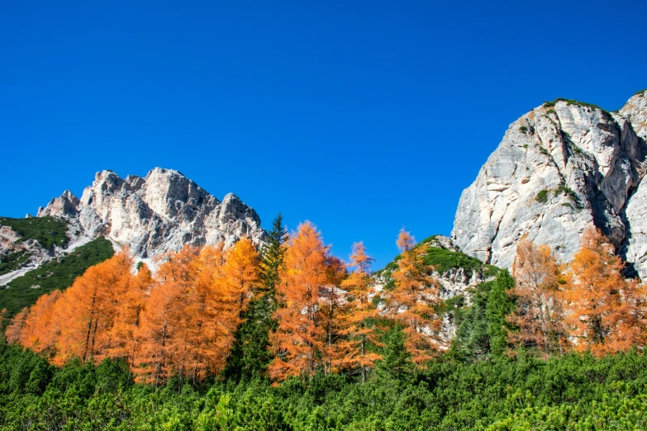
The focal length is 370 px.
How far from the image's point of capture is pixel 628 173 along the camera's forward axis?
57719 millimetres

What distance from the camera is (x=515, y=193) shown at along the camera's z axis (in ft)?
200

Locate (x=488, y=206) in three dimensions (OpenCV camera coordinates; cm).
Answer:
(2861, -150, 6400)

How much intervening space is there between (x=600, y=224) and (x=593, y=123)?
19.4 meters

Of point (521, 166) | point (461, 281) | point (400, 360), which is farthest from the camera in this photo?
point (521, 166)

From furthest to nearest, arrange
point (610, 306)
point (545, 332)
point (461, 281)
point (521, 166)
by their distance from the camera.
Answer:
1. point (521, 166)
2. point (461, 281)
3. point (545, 332)
4. point (610, 306)

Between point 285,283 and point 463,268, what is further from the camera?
point 463,268

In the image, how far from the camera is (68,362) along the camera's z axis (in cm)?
1973

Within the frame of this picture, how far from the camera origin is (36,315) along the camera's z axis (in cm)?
4616

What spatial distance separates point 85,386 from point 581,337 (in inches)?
944

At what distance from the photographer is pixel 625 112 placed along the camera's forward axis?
69.1 metres

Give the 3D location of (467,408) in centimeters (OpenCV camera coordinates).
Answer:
(344, 462, 885)

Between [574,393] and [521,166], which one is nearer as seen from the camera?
[574,393]

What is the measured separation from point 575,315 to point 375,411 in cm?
1612

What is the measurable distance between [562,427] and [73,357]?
89.4ft

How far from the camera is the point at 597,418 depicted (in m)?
6.37

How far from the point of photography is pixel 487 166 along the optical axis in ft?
220

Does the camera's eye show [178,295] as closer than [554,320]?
Yes

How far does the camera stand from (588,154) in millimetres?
58656

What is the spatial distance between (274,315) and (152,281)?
12.4m

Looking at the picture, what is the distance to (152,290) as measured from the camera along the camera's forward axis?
79.8 ft

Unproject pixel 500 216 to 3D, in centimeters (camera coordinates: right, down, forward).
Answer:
(2958, 21, 6184)

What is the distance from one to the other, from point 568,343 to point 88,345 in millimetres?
31557
